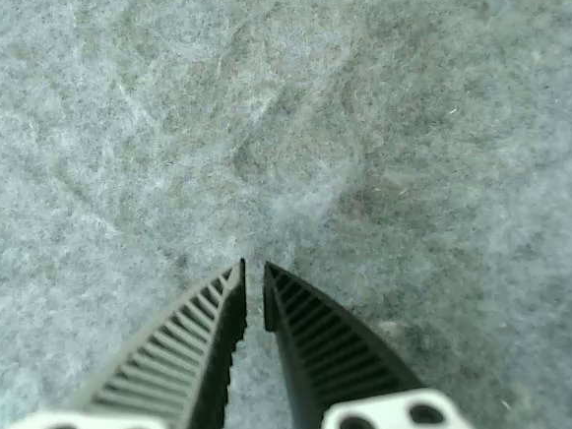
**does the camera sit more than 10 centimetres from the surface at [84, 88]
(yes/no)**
Yes

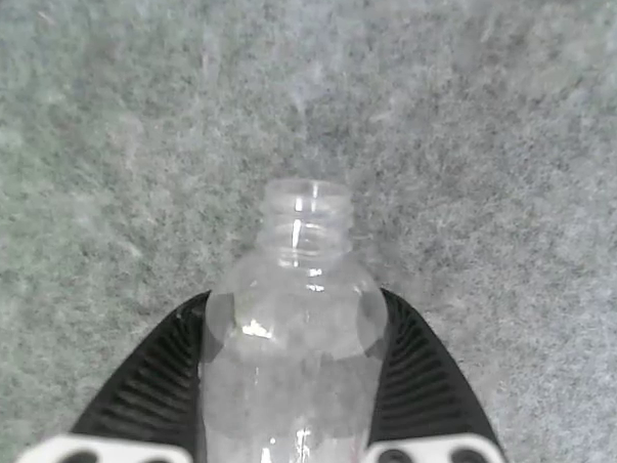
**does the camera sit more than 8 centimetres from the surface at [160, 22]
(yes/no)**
Yes

